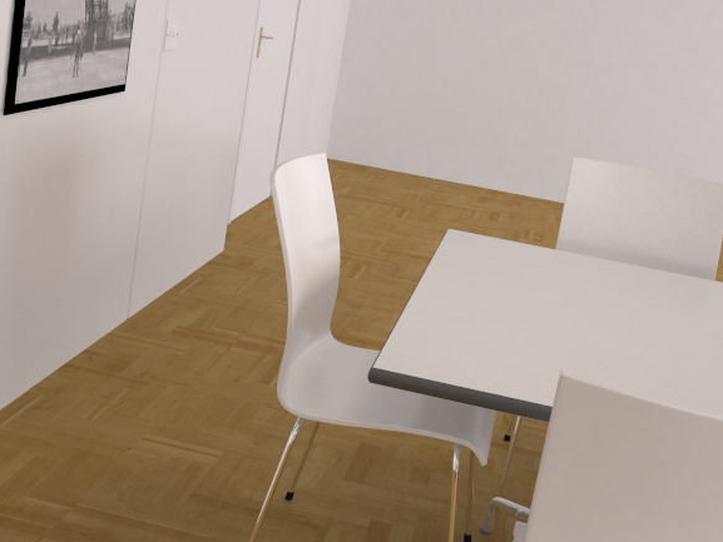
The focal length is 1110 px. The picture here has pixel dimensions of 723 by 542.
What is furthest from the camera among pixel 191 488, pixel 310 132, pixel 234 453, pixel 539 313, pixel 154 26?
pixel 310 132

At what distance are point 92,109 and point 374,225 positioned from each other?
2.96 m

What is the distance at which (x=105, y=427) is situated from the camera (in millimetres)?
3221

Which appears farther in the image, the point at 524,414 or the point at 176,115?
the point at 176,115

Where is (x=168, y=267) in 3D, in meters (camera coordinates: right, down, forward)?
(-0.77, -0.02, 4.45)

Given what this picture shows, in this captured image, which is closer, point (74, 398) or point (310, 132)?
point (74, 398)

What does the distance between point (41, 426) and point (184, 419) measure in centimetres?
42

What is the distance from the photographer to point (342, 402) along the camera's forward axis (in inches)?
96.2

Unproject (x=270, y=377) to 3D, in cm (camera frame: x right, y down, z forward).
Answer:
(-31, 35, 378)

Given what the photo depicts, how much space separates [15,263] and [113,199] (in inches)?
26.0

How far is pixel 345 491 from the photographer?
3.08m

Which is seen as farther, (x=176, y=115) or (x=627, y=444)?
(x=176, y=115)

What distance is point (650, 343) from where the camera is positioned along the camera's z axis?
234 centimetres

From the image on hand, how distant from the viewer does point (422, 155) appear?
7906mm

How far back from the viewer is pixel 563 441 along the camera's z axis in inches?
58.8

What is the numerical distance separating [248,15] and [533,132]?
339cm

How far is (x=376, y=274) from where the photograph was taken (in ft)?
17.1

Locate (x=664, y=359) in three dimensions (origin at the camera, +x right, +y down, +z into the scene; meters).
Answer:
(0.60, 0.18, 2.25)

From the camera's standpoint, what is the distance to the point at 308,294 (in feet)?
8.43

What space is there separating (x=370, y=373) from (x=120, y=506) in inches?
44.9

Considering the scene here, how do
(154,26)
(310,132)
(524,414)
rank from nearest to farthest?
(524,414) → (154,26) → (310,132)

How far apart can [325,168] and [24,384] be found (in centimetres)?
126

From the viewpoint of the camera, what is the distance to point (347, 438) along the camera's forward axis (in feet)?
11.2
